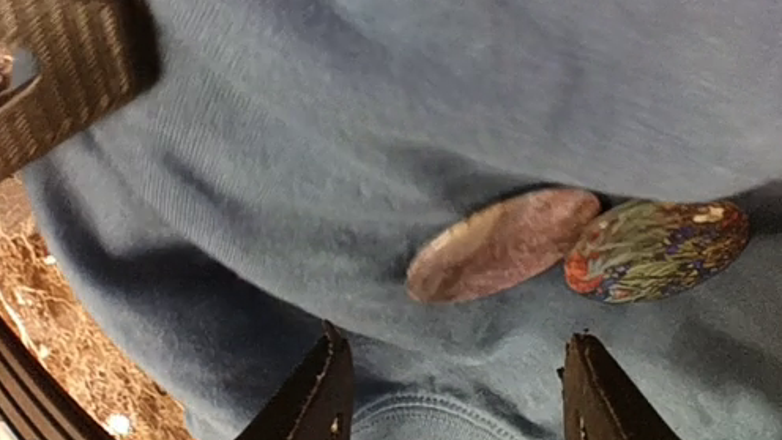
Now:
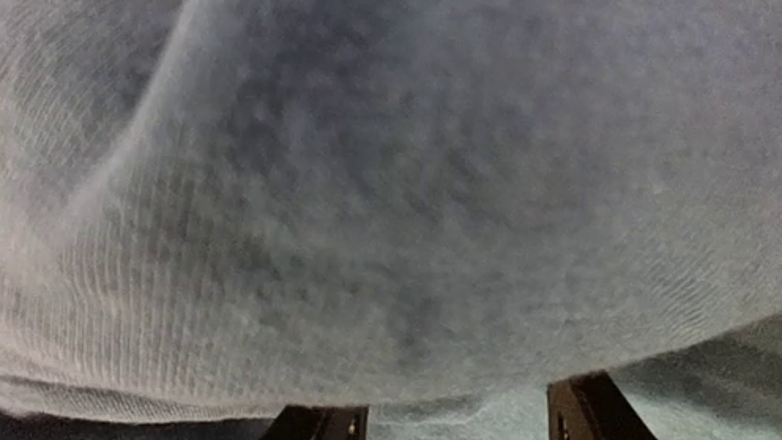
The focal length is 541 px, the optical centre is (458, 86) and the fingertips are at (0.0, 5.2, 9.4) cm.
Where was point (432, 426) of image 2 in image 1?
[447, 363]
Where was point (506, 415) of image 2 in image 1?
[518, 358]
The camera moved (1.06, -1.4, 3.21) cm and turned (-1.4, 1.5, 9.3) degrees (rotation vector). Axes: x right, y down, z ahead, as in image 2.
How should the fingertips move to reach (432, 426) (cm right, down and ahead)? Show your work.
Same point in image 1: (447, 363)
Lens distortion: too large to triangulate
Depth by eye ≈ 14.8 cm
Right of the camera ≈ -0.8 cm
Down from the camera ≈ 10.8 cm
Offset = (right, down, depth) - fingertips = (-0.8, 10.8, 14.8) - (0.0, 5.2, 9.4) = (-0.8, 5.6, 5.4) cm
Between the fingers? no
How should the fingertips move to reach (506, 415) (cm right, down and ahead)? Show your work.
Same point in image 1: (518, 358)
Lens distortion: too large to triangulate
Depth by eye ≈ 14.2 cm
Right of the camera ≈ 1.5 cm
Down from the camera ≈ 9.9 cm
Offset = (right, down, depth) - fingertips = (1.5, 9.9, 14.2) - (0.0, 5.2, 9.4) = (1.5, 4.7, 4.8) cm
Between the fingers? no
